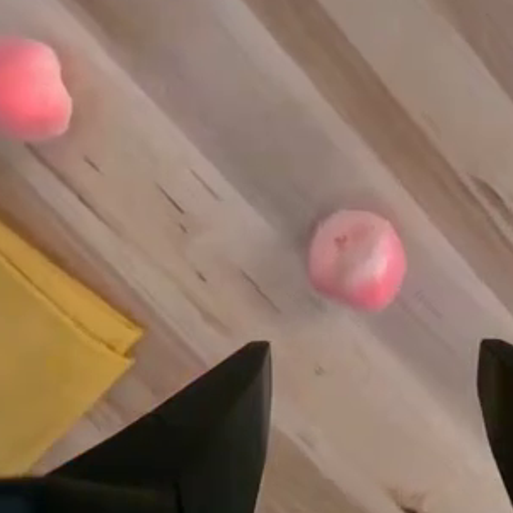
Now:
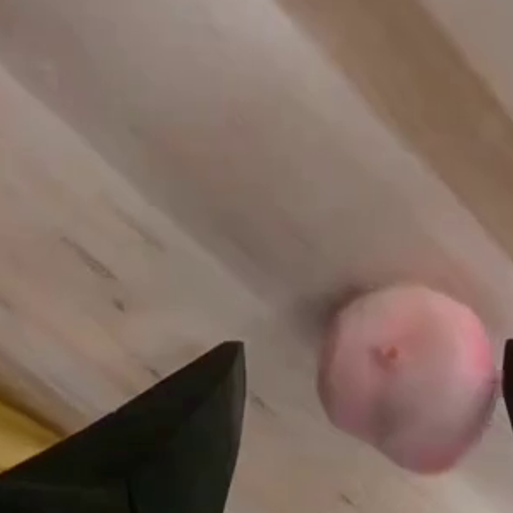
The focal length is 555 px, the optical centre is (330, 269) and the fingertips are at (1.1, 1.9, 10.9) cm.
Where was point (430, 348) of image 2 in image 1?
[365, 238]
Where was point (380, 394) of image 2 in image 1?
[337, 261]
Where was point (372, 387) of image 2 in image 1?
[333, 258]
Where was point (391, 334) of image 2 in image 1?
[344, 231]
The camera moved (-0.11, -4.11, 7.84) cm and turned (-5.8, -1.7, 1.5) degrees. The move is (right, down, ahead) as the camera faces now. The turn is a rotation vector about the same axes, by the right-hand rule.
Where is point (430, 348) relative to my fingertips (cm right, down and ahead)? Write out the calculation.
Same point in image 1: (365, 238)
Lens distortion: small
Corrected for the turn = (365, 238) rotated by (5.8, 1.7, -1.5) degrees = (380, 180)
Disparity in y = 180 - 348 = -168 px
Pixels from centre = 180 - 269 = -89 px
Depth = (focal length * move down - pixels from centre * move ahead) / disparity = (555 * (-4.11) - (-89) * 7.84) / (-168) = (-2281.05 - (-697.76)) / (-168) = -1583.29 / (-168) = 9.4 cm
Right of the camera = (x - centre x) * depth / focal length = (430 - 330) * 9.4 / 555 = 1.7 cm
Down from the camera = (y - centre y) * depth / focal length = (348 - 269) * 9.4 / 555 = 1.3 cm
Offset = (right, down, depth) - fingertips = (1.7, 1.3, 9.4) - (1.1, 1.9, 10.9) = (0.6, -0.6, -1.5) cm
Would closing now pinch that exact spot? maybe
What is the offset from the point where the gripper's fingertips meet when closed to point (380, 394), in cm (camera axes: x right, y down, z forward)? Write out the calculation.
Same point in image 1: (337, 261)
Lens distortion: small
Corrected for the turn = (337, 261) rotated by (5.8, 1.7, -1.5) degrees = (353, 204)
Disparity in y = 204 - 394 = -190 px
Pixels from centre = 204 - 269 = -65 px
Depth = (focal length * move down - pixels from centre * move ahead) / disparity = (555 * (-4.11) - (-65) * 7.84) / (-190) = (-2281.05 - (-509.6)) / (-190) = -1771.45 / (-190) = 9.3 cm
Right of the camera = (x - centre x) * depth / focal length = (380 - 330) * 9.3 / 555 = 0.8 cm
Down from the camera = (y - centre y) * depth / focal length = (394 - 269) * 9.3 / 555 = 2.1 cm
Offset = (right, down, depth) - fingertips = (0.8, 2.1, 9.3) - (1.1, 1.9, 10.9) = (-0.3, 0.2, -1.6) cm
Would closing now pinch that exact spot? yes
